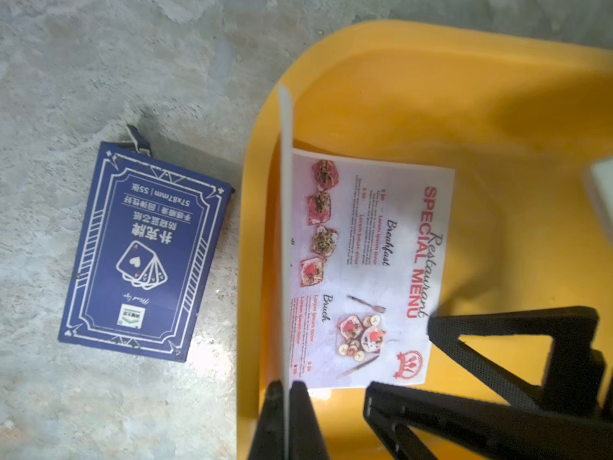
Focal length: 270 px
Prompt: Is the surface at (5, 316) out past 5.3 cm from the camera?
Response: yes

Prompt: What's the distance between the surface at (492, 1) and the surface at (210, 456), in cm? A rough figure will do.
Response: 32 cm

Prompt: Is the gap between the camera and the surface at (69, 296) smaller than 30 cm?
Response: yes

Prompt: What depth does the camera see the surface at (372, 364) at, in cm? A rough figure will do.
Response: 19 cm

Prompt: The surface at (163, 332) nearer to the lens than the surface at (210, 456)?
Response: yes

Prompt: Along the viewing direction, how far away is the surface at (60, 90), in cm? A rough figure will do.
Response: 12 cm

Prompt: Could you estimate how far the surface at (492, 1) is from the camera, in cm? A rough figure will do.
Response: 18 cm

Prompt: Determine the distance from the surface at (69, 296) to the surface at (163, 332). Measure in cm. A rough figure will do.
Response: 5 cm

